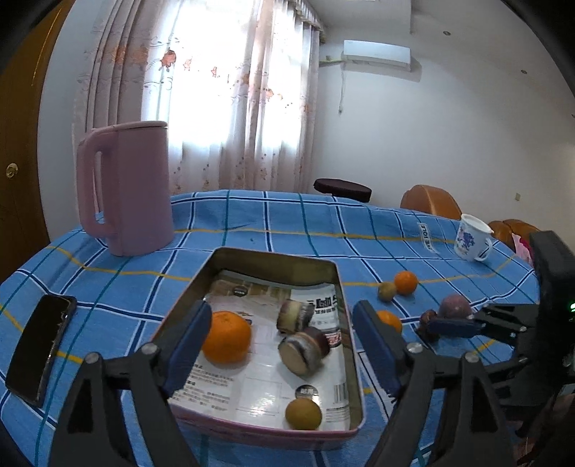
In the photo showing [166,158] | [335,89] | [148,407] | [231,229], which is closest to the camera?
[148,407]

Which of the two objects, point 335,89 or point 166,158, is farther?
point 335,89

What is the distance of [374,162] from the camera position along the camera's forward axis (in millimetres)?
2270

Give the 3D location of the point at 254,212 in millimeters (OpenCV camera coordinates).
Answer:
(-53, -66, 436)

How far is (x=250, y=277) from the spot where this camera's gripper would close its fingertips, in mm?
157

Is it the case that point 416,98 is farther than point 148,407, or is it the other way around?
point 416,98

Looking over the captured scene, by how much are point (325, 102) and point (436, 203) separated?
1.837 m

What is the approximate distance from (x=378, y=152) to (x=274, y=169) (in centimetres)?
130.8

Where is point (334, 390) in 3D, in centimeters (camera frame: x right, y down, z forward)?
(4.4, 12.0, 15.0)

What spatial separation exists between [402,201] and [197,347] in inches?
91.16

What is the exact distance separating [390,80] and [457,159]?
3.947 ft

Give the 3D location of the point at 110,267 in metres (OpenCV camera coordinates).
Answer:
(-0.261, 0.034, 0.260)

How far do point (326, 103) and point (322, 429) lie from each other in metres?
2.845

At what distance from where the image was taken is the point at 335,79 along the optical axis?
2036mm

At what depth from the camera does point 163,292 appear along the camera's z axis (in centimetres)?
23.3

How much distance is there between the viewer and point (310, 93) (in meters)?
2.011

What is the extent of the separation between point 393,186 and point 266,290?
2510 mm

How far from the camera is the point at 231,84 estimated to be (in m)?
1.103

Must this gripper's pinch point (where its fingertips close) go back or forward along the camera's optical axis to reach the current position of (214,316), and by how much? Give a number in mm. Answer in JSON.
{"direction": "forward", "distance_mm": 43}

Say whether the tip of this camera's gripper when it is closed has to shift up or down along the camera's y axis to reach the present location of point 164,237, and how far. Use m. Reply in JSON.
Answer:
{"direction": "up", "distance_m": 0.049}

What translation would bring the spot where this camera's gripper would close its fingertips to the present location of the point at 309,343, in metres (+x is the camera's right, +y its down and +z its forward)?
(0.023, 0.042, 0.029)

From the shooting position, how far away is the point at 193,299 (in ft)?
0.675

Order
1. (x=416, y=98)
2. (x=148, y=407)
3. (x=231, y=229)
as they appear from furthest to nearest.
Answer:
1. (x=416, y=98)
2. (x=231, y=229)
3. (x=148, y=407)

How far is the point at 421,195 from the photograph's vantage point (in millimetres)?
1412

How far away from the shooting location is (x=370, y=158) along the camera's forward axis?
2276 millimetres

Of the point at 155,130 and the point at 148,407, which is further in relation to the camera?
the point at 155,130

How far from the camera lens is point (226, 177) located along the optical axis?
1.384 m
